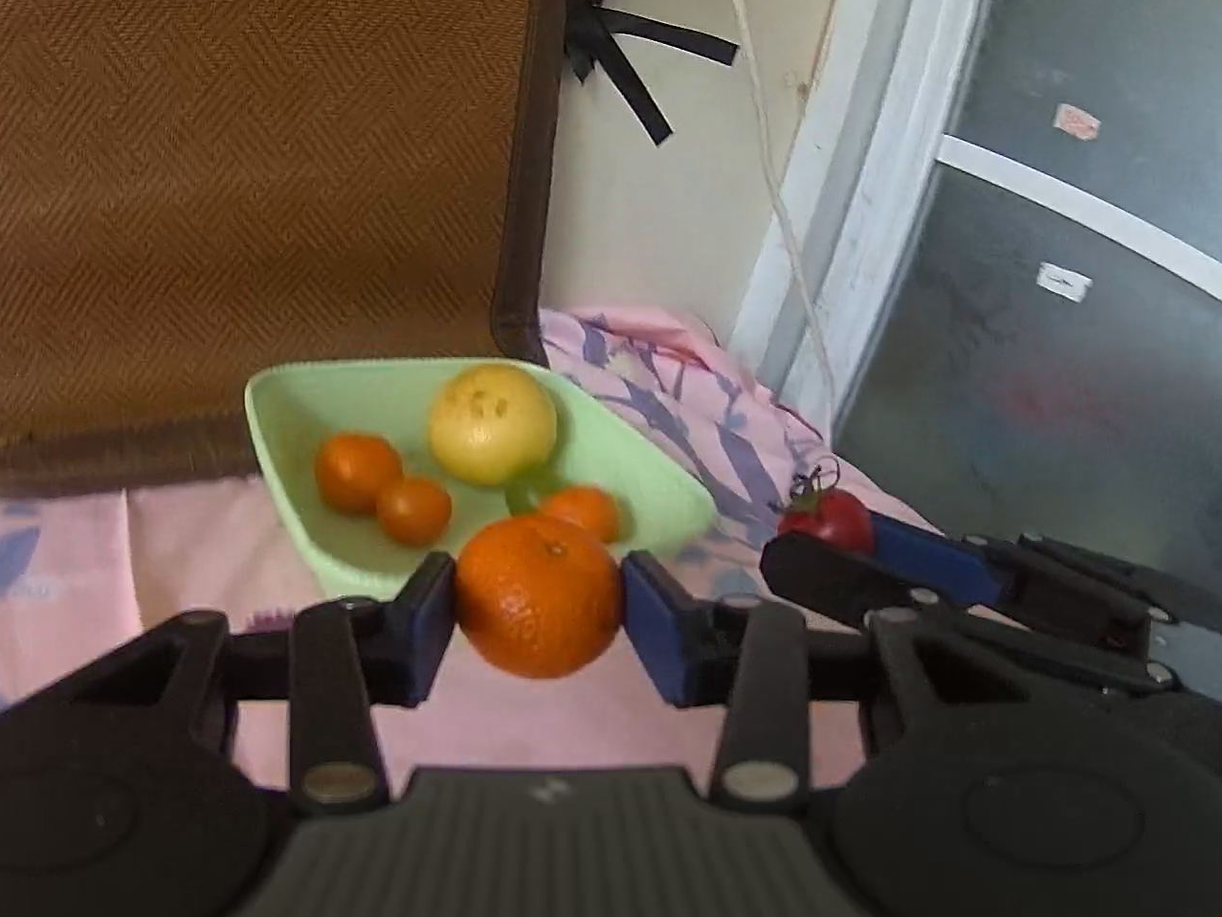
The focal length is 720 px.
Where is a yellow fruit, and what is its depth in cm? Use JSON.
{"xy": [494, 422], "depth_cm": 33.5}
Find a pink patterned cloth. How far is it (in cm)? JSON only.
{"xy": [54, 559], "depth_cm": 23.8}
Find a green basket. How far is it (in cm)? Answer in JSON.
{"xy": [656, 454], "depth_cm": 32.8}
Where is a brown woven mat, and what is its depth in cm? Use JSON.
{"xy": [226, 147], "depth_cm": 32.7}
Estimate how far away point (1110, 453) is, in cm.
39.1
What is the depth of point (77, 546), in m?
0.25
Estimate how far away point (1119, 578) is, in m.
0.15
